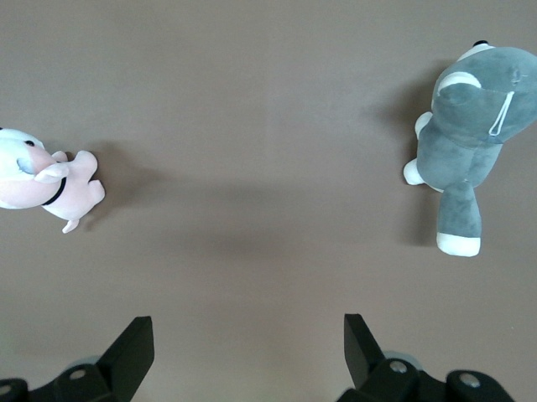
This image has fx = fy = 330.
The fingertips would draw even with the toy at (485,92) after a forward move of 7.8 inches.
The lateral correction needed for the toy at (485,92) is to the right.
